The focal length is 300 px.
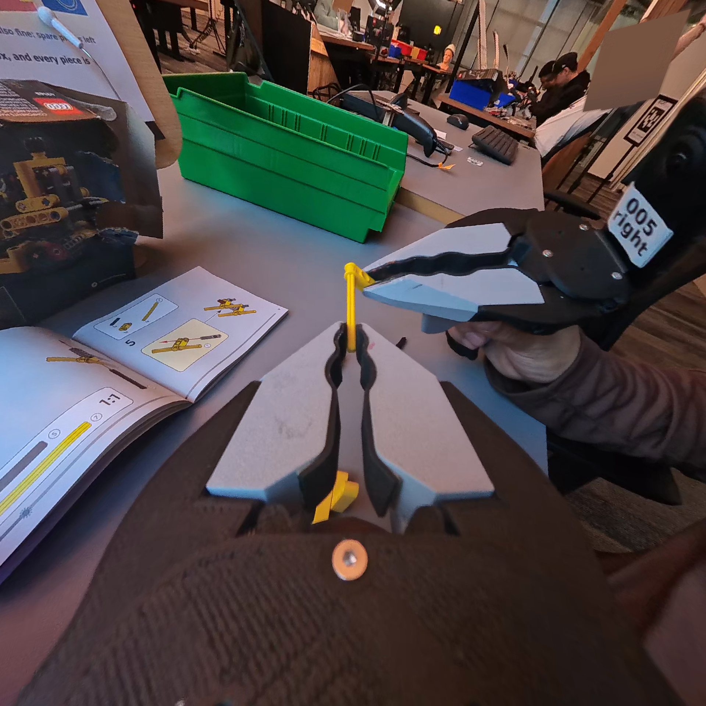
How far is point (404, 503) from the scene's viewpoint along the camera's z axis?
0.070 meters

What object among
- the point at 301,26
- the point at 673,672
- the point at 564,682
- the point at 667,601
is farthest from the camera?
the point at 301,26

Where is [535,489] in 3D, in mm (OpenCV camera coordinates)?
(40, 30, 64)

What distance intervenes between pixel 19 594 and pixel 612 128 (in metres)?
3.364

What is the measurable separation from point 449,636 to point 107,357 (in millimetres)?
243

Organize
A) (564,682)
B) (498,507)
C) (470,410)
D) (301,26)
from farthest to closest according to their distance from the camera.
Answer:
1. (301,26)
2. (470,410)
3. (498,507)
4. (564,682)

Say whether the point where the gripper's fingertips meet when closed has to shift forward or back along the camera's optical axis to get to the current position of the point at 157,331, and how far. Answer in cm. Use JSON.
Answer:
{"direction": "forward", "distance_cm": 7.3}

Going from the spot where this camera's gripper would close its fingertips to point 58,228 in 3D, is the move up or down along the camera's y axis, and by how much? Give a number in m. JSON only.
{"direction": "up", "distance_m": 0.064}

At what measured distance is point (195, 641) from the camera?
41 mm

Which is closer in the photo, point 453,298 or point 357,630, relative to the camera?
point 357,630

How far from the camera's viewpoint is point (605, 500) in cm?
112.0

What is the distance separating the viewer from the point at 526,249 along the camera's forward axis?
0.619ft

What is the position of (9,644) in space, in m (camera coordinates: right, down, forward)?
(-0.136, 0.115, 0.117)

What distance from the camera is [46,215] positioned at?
180 mm

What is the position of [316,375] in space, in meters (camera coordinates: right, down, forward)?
(-0.012, 0.008, 0.097)

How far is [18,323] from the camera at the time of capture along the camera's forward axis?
0.199 m

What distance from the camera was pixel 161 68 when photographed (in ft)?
9.977

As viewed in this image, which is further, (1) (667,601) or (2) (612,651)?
(1) (667,601)

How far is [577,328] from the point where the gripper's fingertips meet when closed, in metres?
0.190

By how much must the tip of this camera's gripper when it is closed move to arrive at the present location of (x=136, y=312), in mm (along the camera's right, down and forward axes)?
(-170, -17, 81)

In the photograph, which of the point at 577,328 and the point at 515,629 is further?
the point at 577,328

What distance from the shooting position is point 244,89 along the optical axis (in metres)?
0.475

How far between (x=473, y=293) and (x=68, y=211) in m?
0.256

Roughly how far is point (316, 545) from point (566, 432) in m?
0.302

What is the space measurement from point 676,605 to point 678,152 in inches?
9.91

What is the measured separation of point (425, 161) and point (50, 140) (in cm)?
69.1

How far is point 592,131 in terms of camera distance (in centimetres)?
228.6
